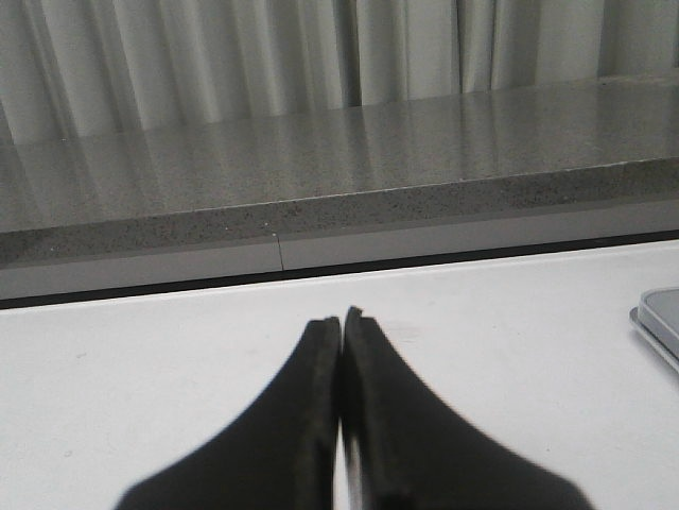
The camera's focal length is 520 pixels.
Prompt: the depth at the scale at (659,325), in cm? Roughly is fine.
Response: Roughly 38 centimeters.

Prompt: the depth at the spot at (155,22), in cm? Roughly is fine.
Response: Roughly 110 centimeters.

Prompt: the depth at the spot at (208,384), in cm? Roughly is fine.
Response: Roughly 44 centimeters.

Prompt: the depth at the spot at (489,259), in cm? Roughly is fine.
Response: Roughly 59 centimeters.

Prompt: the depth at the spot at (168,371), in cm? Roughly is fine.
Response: Roughly 46 centimeters.

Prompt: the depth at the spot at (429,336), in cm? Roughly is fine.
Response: Roughly 47 centimeters.

